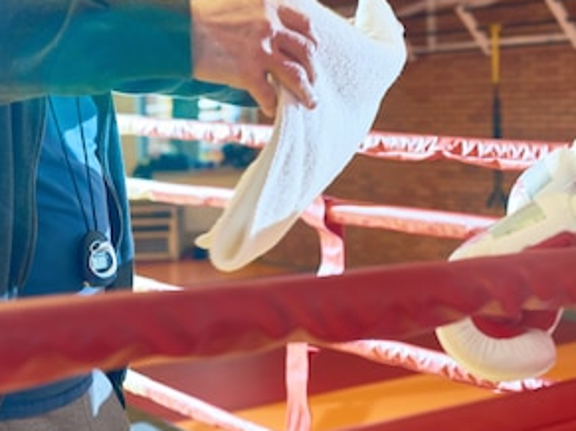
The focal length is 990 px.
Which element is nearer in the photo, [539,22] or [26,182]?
[26,182]

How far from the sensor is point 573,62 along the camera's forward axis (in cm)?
751

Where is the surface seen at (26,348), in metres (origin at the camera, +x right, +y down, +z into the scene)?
(-0.15, 0.08, 0.60)

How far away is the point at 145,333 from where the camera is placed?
2.10 feet

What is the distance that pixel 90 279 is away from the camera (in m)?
1.19

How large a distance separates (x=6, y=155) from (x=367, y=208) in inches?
61.7

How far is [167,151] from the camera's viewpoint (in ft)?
37.7

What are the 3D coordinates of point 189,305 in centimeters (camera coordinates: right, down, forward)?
(-6, 6, 66)

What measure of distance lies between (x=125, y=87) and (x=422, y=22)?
8.13 meters

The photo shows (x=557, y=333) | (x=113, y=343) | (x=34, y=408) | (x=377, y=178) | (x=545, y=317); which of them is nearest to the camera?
(x=113, y=343)

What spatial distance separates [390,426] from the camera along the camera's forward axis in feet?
2.40

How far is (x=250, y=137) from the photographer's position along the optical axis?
8.57ft

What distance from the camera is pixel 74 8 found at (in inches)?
31.3

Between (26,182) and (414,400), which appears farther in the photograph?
(414,400)

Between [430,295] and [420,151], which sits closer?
[430,295]

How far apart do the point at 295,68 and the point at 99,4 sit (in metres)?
0.16

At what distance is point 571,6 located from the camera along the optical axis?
24.6 feet

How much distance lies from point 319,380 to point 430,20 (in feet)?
14.6

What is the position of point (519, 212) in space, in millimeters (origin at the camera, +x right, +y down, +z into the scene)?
(236, -3, 998)

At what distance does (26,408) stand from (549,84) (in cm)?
712

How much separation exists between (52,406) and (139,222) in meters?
10.1

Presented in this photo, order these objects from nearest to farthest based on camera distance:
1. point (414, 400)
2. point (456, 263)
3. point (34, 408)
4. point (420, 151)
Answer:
1. point (456, 263)
2. point (34, 408)
3. point (420, 151)
4. point (414, 400)

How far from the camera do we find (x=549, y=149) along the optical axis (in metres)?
1.96
